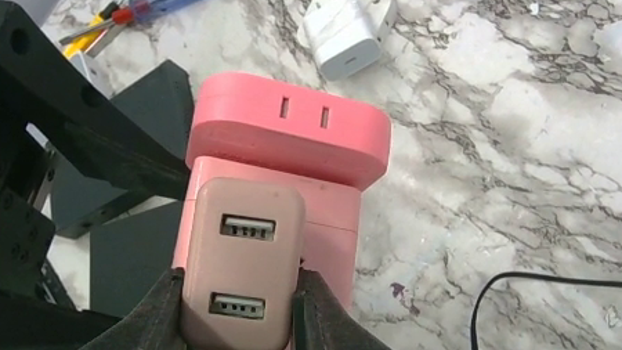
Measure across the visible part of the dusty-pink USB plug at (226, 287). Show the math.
True size: about 2.5 cm
Edge pixels: (183, 281), (290, 296)
Apparent size = sqrt((290 - 183)^2 + (296 - 281)^2) = 108 px
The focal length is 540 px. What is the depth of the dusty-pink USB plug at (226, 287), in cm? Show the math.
Depth = focal length * true size / apparent size = 540 * 2.5 / 108 = 12.5 cm
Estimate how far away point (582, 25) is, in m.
0.322
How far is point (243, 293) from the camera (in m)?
0.123
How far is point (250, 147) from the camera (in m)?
0.170
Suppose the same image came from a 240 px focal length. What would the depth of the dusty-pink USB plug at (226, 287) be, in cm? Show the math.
Depth = focal length * true size / apparent size = 240 * 2.5 / 108 = 5.6 cm
